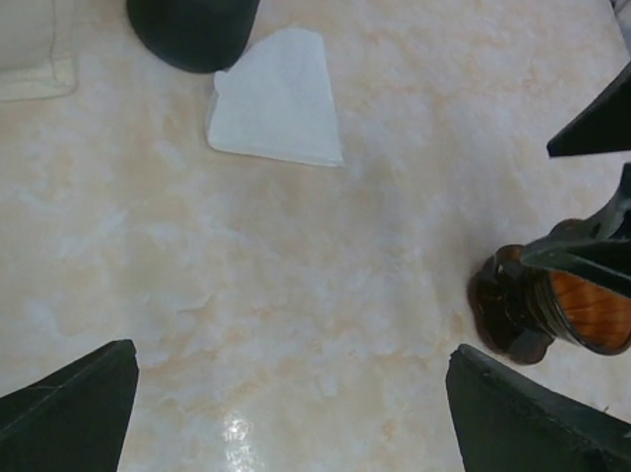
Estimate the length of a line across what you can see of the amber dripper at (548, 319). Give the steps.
Real span ≈ 12.3 cm
Opposite edges: (470, 280), (618, 354)
Apparent span = √((618 - 470)² + (354 - 280)²) = 165 px
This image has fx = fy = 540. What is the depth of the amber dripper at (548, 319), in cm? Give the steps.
Distance from the camera = focal length × real span / apparent span = 540 × 12.3 / 165 = 40.3 cm
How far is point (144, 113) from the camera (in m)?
0.362
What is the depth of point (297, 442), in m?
0.348
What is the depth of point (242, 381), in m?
0.342
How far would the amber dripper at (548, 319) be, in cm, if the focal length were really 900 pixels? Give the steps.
Distance from the camera = focal length × real span / apparent span = 900 × 12.3 / 165 = 67.1 cm
